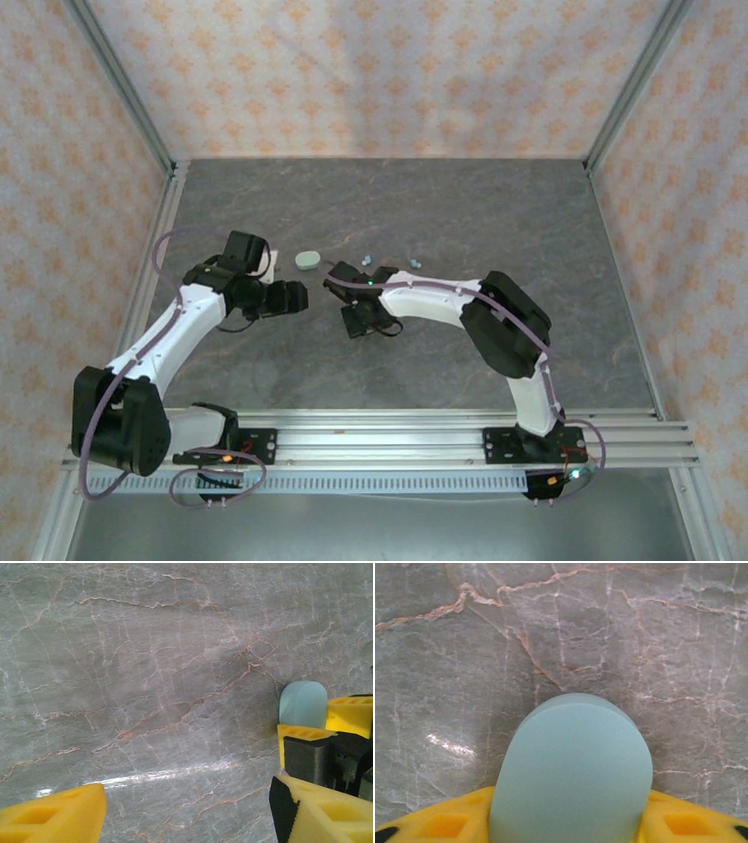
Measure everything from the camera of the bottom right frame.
The camera depth at the pale teal oval charging case at pixel (574,775) is 2.7 in.
The camera depth at the spot at (713,630) is 3.2 in.
The camera depth at the spot at (496,831) is 2.9 in.
